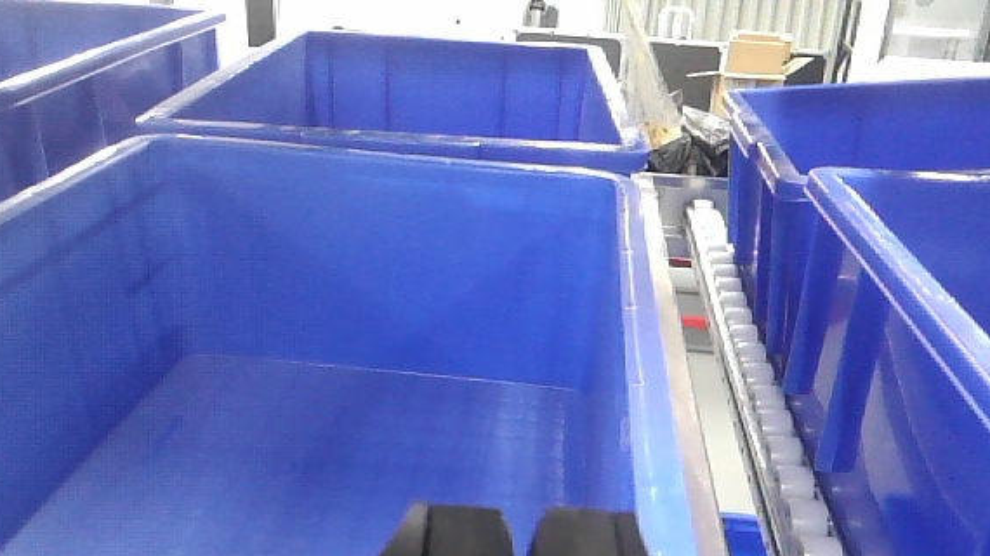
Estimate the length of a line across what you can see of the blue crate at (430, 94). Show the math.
True size ≈ 34.2 cm
Endpoints: (215, 76), (625, 111)
Size in the image = √((625 − 215)² + (111 − 76)²) = 411 px
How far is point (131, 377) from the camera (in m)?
0.556
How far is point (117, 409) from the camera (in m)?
0.543
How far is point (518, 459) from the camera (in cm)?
54.7
